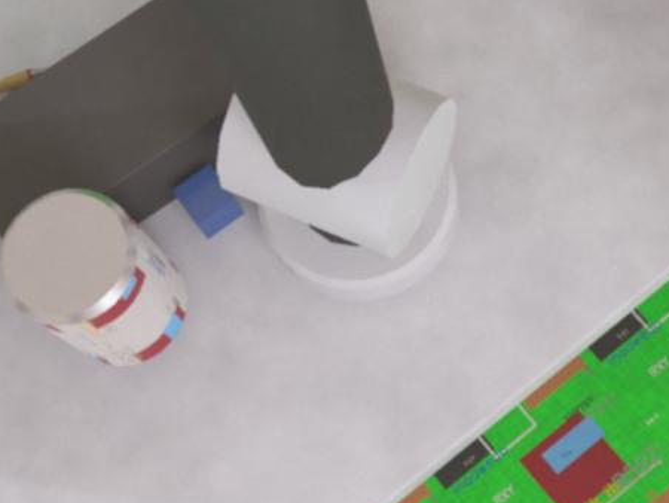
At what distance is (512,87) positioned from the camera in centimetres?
77.4

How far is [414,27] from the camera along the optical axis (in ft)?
2.608

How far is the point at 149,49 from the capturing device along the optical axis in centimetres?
74.6

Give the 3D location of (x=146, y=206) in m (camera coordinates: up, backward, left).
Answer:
(0.027, -0.768, 0.112)

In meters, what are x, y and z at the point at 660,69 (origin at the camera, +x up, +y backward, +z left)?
(0.110, -0.763, -0.197)

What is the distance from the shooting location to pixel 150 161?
2.383 ft

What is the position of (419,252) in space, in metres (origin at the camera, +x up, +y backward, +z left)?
(0.000, -0.715, -0.048)

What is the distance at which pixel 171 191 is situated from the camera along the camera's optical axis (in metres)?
0.772

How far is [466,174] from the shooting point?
76.2cm

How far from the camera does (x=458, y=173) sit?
0.763 metres

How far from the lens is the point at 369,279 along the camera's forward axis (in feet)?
2.345

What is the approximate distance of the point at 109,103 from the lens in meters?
0.740
